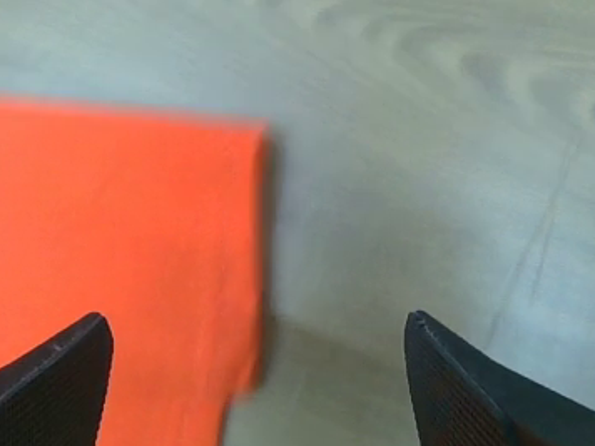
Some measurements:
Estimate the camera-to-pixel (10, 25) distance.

22.5 cm.

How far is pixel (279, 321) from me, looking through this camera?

It's roughly 20.9 cm from the lens.

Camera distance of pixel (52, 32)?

The depth is 22.2 cm.

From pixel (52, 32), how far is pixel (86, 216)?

I'd say 6.4 cm.

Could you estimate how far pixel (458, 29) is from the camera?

It's roughly 20.3 cm from the lens.

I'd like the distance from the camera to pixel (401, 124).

The camera is 20.5 cm from pixel (401, 124).

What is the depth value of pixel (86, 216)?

About 21.8 cm.

